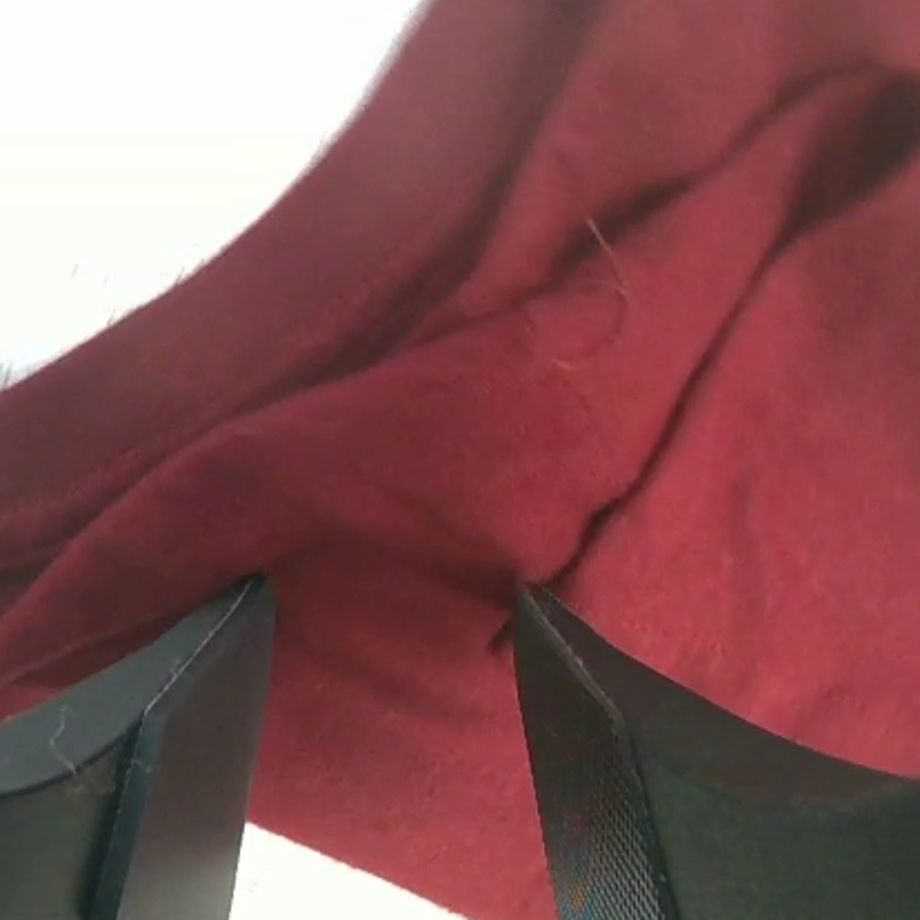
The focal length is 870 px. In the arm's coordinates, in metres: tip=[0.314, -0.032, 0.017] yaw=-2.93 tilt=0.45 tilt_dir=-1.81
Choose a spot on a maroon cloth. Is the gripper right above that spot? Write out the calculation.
Maroon cloth: pixel (687, 296)
Going straight down, the gripper lands at: (383, 600)
Offset right in the image ~ 0.045 m
Offset up in the image ~ 0.052 m
Image right, in the arm's axes = (cos(yaw), sin(yaw)) = (cos(-2.93), sin(-2.93)) = (-0.978, -0.210)
Image up, in the arm's axes = (-sin(yaw), cos(yaw)) = (0.210, -0.978)
Move = offset right * image right + offset up * image up = 0.045 * (-0.978, -0.210) + 0.052 * (0.210, -0.978) = (-0.033, -0.060) m
New position = tip + move = (0.314, -0.032) + (-0.033, -0.060) = (0.281, -0.092) m
Distance to move = sqrt((-0.033)**2 + (-0.060)**2) = 0.068 m
Lined up (within 0.02 m)? 0.068 >= 0.02, so no
